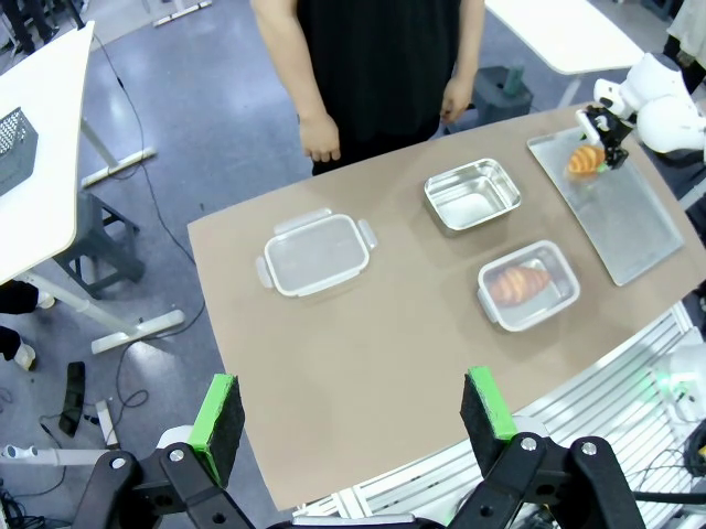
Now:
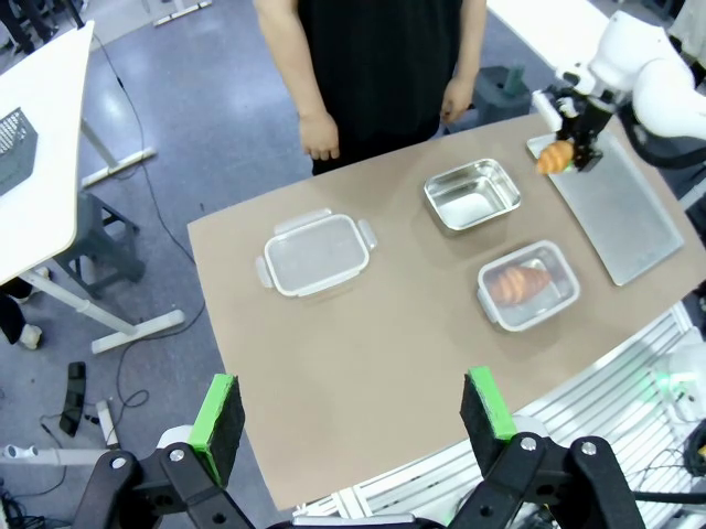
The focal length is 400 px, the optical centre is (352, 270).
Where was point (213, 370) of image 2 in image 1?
[213, 370]
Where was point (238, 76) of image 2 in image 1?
[238, 76]
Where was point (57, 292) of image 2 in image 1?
[57, 292]
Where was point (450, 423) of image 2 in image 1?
[450, 424]
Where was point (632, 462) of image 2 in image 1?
[633, 462]
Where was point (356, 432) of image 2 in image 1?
[356, 432]
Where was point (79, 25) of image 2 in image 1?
[80, 26]
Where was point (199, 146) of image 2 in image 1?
[199, 146]
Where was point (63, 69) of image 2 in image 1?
[63, 69]
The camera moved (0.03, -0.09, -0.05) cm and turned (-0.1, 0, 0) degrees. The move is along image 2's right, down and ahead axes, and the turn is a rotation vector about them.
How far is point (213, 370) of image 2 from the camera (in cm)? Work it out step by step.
In image 1: (213, 370)
Lens distortion: too large to triangulate
Estimated depth ≈ 156.8 cm
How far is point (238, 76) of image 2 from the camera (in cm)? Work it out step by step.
In image 1: (238, 76)
Lens distortion: too large to triangulate
Estimated depth ≈ 218.9 cm
